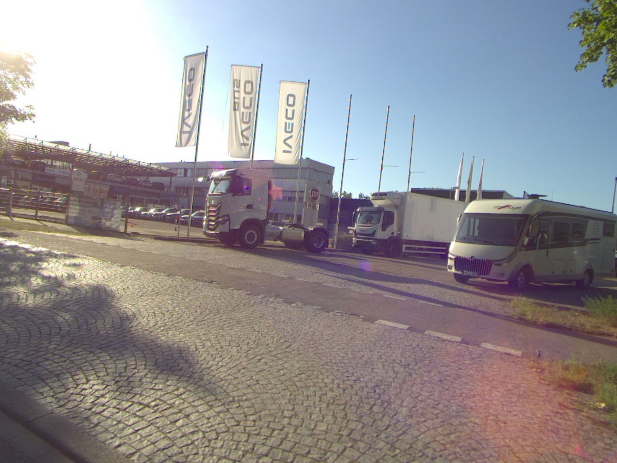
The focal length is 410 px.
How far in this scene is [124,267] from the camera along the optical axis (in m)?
9.28

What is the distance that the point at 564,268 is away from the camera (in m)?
13.3

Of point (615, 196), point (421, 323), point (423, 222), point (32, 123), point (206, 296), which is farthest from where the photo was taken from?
point (615, 196)

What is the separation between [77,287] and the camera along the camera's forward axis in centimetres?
671

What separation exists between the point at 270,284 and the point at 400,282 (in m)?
4.54

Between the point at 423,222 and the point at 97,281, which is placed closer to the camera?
the point at 97,281

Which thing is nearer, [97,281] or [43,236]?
[97,281]

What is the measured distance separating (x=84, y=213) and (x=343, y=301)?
17.8 meters

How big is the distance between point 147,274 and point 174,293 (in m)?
1.94

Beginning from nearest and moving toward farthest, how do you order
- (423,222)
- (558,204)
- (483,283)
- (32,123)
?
(558,204) → (483,283) → (32,123) → (423,222)

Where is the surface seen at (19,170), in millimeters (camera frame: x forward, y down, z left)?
(55300, -7956, 39117)

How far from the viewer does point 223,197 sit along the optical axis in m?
17.9

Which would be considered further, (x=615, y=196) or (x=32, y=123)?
(x=615, y=196)

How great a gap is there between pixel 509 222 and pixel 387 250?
8816 millimetres

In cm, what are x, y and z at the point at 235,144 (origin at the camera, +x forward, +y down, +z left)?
(2208, -446, 393)

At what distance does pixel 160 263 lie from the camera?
10.5 meters

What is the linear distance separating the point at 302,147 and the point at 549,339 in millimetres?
18320

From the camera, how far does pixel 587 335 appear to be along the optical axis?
22.8 feet

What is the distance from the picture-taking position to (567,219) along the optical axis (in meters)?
13.0

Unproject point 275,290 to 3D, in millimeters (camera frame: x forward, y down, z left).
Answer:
(8319, 1132, 669)

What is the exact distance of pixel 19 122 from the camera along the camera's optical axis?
20.5 meters

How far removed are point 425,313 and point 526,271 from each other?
641cm

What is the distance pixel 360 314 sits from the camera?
22.1 ft
